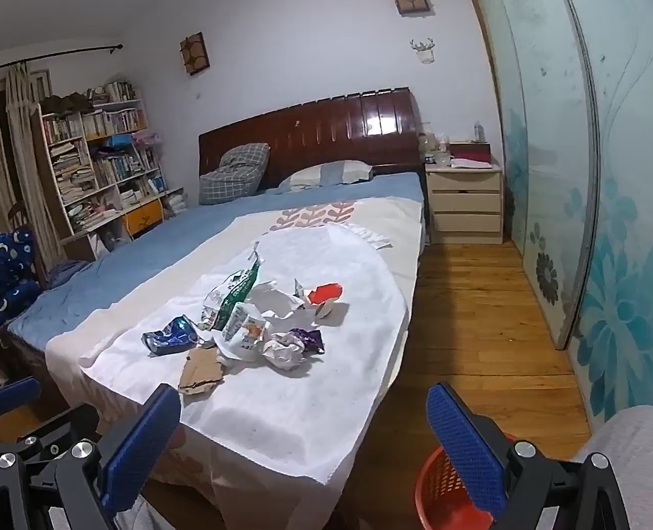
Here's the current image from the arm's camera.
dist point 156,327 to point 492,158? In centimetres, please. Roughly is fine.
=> 225 cm
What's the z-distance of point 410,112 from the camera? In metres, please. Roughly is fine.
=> 1.91 m
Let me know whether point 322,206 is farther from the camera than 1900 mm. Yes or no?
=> no
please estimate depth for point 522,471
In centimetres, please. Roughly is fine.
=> 6 cm
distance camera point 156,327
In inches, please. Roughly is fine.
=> 23 in
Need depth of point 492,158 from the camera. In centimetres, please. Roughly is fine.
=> 193 cm
